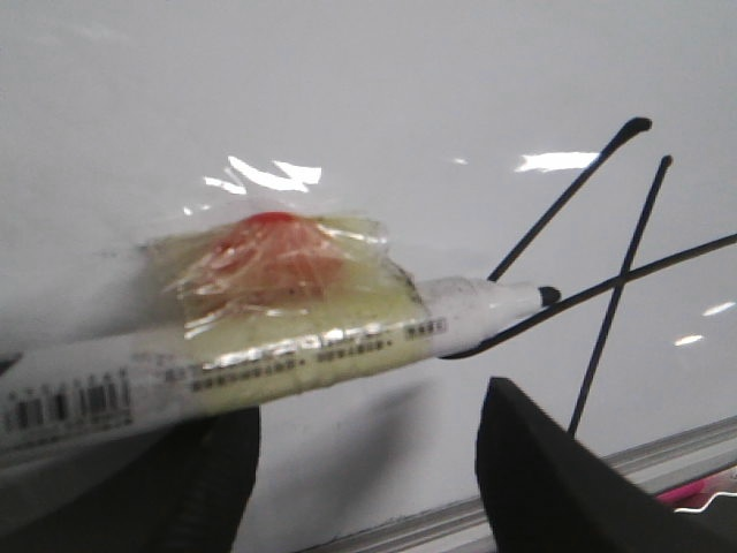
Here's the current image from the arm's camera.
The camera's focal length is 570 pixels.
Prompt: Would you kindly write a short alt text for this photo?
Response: A white marker with clear wrapping on it lies near black lines on a shiny white surface, with dark gripper fingers below.

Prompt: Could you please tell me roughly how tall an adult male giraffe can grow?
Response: An adult male giraffe can grow to about 5.5 metres tall.

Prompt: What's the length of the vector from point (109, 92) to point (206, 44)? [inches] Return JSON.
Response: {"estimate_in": 0.7}

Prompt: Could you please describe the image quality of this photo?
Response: Slightly blurry, with bright glare spots

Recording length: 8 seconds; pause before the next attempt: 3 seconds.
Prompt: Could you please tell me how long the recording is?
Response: 8 seconds

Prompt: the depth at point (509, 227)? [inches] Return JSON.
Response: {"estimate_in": 5.4}

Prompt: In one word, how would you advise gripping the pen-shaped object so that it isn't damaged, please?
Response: Gently

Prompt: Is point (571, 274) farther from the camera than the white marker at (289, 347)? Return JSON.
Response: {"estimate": true}

